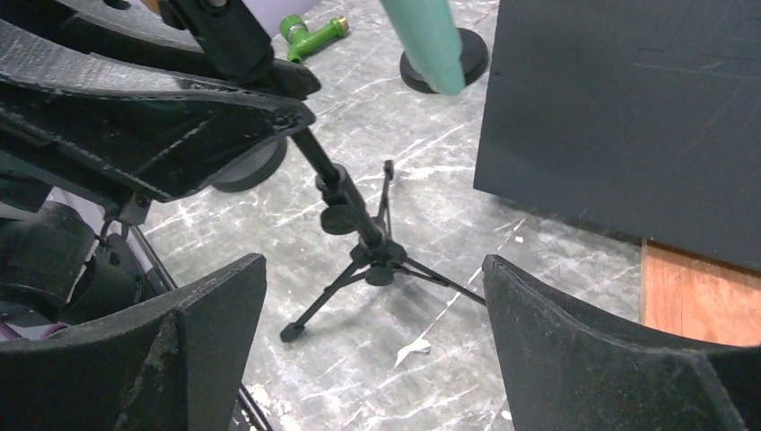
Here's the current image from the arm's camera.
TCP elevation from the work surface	19 cm.
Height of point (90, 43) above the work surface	26 cm.
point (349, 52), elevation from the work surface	0 cm.
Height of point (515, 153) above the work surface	7 cm.
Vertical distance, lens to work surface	32 cm.
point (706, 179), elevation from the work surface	8 cm.
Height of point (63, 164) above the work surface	23 cm.
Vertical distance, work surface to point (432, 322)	0 cm.
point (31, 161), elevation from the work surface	24 cm.
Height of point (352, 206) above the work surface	14 cm.
